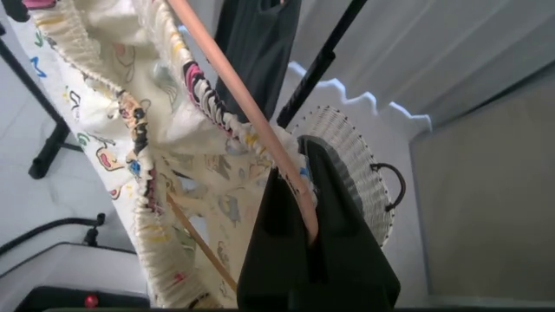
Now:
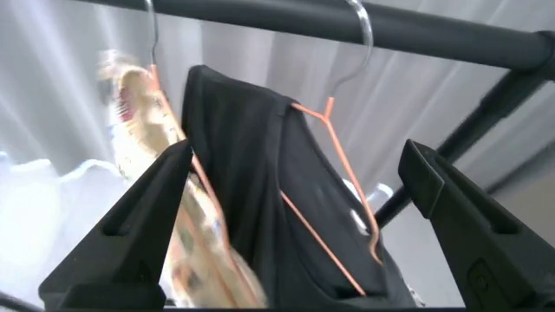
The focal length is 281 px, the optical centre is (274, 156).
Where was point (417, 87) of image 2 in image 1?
out of view
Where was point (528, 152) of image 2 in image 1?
[506, 85]
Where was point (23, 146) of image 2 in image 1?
out of view
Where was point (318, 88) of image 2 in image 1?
out of view
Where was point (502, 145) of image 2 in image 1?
[486, 70]
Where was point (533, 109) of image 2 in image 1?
[527, 33]
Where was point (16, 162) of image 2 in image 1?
out of view
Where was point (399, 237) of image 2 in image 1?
[369, 139]
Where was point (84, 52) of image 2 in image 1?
out of view
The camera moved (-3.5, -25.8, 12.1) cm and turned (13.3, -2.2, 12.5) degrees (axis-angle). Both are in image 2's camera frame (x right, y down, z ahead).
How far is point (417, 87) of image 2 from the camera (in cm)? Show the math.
In image 1: out of view, so can't triangulate
Estimated depth ≈ 92.0 cm
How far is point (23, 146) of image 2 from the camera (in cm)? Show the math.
In image 1: out of view, so can't triangulate
Estimated depth ≈ 117.4 cm
